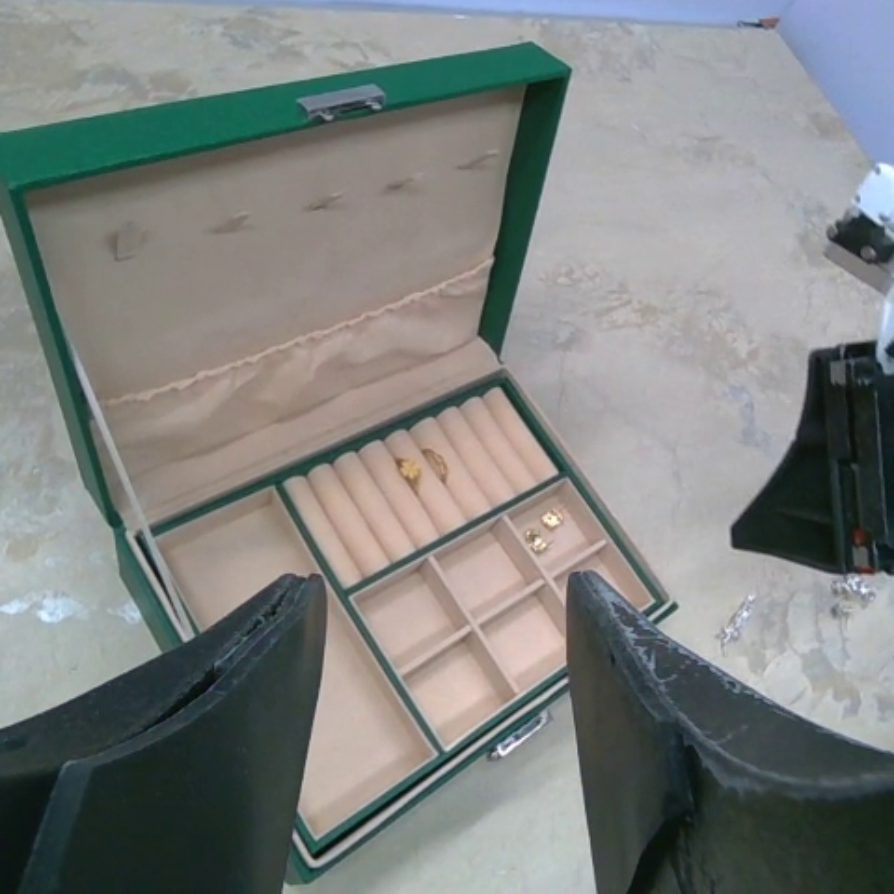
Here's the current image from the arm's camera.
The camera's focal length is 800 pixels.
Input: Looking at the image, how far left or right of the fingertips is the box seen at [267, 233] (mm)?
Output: For the box seen at [267, 233]: 78 millimetres left.
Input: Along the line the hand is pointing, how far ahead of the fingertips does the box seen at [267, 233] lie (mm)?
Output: About 195 millimetres.
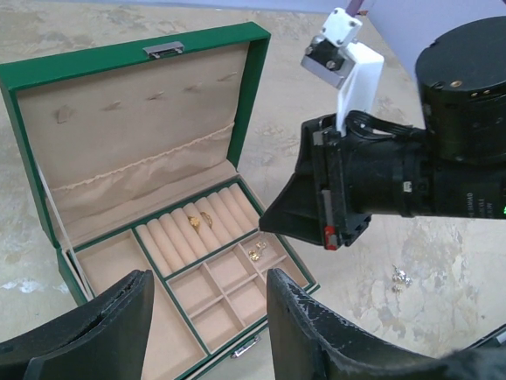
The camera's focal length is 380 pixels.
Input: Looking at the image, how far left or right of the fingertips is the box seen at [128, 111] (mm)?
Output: For the box seen at [128, 111]: 76 millimetres left.
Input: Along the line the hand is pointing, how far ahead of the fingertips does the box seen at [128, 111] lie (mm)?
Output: About 195 millimetres.
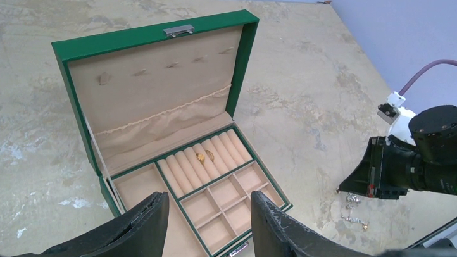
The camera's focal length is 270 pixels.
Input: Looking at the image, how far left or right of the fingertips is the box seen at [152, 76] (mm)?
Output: For the box seen at [152, 76]: 72 millimetres left.
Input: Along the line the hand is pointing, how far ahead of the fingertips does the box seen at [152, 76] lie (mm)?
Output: About 190 millimetres.
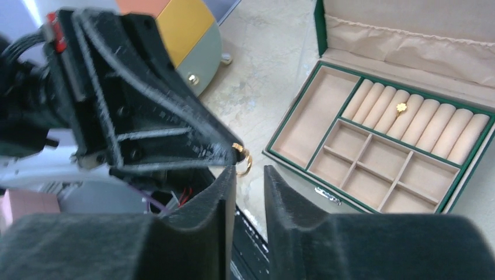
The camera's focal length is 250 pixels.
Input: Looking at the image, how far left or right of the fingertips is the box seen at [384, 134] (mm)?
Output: For the box seen at [384, 134]: 161 millimetres right.
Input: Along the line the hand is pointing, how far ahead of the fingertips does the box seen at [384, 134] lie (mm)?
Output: About 117 millimetres.
